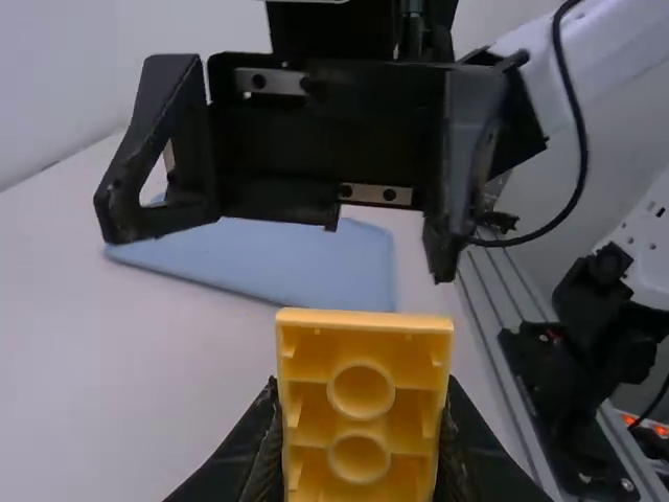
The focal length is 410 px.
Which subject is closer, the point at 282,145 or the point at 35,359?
the point at 282,145

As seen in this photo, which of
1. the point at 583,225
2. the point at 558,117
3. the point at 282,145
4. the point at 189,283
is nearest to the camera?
the point at 282,145

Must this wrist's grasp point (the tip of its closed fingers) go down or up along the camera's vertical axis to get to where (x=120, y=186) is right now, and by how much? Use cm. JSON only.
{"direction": "up", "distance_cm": 5.3}

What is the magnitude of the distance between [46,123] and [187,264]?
0.357 metres

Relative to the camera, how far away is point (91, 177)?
2.117ft

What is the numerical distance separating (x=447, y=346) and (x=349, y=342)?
0.062ft

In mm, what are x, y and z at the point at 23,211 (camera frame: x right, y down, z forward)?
(-418, -56, 527)

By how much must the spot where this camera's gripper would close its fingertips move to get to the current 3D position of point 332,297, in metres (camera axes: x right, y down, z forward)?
(-0.015, 0.022, 0.451)

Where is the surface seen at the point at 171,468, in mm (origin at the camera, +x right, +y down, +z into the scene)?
(-132, 164, 312)

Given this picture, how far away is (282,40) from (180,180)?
72mm

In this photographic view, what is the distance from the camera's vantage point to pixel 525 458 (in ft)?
1.326

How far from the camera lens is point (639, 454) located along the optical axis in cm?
42.5

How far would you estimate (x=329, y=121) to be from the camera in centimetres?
17.0

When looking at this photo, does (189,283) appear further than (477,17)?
No

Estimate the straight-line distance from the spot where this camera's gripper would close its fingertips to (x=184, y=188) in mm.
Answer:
114

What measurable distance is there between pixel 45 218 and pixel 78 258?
105mm

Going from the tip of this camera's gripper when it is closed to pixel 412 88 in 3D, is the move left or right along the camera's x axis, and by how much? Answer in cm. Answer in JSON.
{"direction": "right", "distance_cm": 2.6}

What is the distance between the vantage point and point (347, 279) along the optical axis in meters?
0.593

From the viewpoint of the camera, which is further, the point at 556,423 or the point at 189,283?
the point at 189,283

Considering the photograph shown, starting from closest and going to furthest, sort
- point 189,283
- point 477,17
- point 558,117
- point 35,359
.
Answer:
point 558,117, point 35,359, point 189,283, point 477,17

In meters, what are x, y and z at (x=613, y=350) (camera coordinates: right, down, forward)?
(0.240, 0.085, 0.360)

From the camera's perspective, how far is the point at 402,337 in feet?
0.256

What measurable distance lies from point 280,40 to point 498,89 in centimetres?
9.0

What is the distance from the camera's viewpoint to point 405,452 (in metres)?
0.081

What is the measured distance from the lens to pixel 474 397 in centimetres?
46.5

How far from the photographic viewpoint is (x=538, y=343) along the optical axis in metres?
0.503

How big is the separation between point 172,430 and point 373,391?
0.320 m
